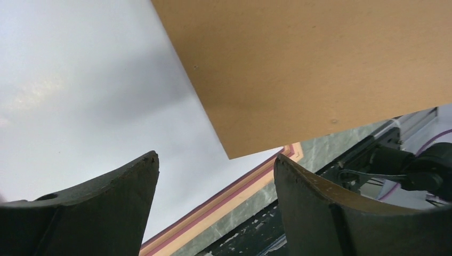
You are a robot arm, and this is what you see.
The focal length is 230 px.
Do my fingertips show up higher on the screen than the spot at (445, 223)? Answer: yes
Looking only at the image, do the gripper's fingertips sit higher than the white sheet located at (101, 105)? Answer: no
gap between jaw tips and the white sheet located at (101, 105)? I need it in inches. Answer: 5.8
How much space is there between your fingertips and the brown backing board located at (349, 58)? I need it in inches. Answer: 5.3
